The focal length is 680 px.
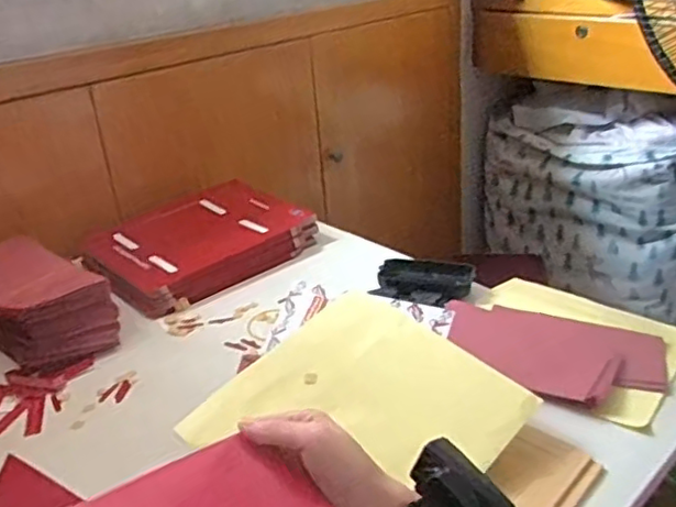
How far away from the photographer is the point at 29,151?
0.895 meters

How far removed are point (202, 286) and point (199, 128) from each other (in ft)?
1.092

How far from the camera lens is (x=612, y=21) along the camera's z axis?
123.6cm

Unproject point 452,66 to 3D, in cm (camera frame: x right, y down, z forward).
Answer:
(26.1, -42.2, 153.0)

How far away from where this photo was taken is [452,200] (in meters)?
1.682

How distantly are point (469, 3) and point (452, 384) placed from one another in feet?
3.575

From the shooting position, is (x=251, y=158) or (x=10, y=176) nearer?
(x=10, y=176)

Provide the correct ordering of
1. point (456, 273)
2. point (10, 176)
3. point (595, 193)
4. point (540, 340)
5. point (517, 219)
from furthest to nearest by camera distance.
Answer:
point (517, 219) → point (595, 193) → point (10, 176) → point (456, 273) → point (540, 340)

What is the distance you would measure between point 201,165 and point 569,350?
64.1 cm

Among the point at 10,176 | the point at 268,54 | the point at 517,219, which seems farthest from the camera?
the point at 517,219

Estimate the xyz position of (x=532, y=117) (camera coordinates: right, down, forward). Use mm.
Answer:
(444, -309, 1527)

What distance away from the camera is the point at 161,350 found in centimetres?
73.4

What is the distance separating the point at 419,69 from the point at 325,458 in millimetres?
1251

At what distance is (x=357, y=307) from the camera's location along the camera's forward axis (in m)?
0.665

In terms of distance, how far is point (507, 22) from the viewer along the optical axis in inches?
55.68

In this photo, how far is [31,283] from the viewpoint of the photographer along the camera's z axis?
2.498ft

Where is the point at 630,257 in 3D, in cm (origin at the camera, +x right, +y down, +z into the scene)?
(63.9, 0.9, 146.0)

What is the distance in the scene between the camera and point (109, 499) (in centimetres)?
42.3

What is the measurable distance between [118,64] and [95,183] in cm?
16.5

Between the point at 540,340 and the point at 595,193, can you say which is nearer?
the point at 540,340

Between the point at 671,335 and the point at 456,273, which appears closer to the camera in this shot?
the point at 671,335

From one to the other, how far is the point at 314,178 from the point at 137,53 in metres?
0.408

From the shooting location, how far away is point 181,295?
2.654ft
